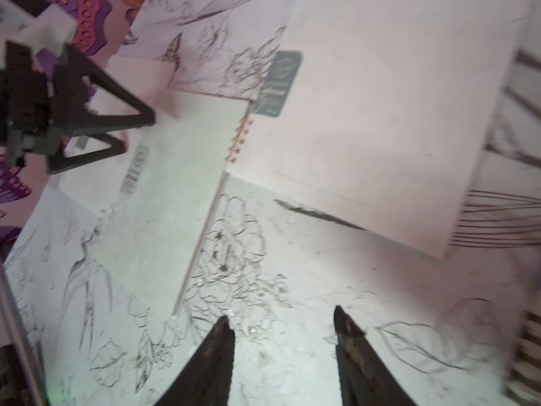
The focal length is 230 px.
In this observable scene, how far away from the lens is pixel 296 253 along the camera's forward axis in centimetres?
18.7

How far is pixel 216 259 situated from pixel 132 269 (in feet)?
0.39

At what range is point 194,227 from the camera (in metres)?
0.24

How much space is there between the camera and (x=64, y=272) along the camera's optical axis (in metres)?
0.33

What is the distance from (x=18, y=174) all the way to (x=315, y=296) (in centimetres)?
56.8

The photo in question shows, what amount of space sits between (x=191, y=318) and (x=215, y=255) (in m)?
0.06

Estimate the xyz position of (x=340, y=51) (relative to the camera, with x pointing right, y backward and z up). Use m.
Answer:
(0.062, -0.197, 0.125)

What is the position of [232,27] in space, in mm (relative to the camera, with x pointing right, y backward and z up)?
(-46, -278, 199)

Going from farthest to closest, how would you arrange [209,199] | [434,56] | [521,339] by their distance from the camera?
[209,199] > [434,56] > [521,339]

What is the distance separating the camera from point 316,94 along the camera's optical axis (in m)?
0.20

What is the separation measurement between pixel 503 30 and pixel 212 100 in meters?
0.26

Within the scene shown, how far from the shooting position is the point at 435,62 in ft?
0.52

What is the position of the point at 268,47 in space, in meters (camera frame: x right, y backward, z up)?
(-0.002, -0.246, 0.158)

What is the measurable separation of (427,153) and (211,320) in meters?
0.21

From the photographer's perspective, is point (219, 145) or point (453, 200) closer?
point (453, 200)

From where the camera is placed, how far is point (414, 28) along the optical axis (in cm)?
17.2

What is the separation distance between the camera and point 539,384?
112 millimetres

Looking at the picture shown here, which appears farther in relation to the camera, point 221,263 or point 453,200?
point 221,263

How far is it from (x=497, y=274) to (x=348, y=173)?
0.11 m

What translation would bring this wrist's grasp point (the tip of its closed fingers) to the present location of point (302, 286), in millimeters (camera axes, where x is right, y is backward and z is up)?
(20, -83, -12)

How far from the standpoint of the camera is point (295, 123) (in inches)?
8.00

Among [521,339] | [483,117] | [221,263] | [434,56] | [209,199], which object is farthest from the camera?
[209,199]

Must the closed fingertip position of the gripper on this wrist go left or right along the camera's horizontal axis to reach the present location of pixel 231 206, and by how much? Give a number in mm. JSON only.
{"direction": "left", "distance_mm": 44}

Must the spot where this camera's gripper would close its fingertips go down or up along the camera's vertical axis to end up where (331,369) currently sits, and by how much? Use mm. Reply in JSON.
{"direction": "down", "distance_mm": 59}

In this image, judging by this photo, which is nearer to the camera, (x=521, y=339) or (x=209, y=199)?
(x=521, y=339)

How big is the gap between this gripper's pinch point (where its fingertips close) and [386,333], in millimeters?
92

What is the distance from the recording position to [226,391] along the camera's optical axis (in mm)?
87
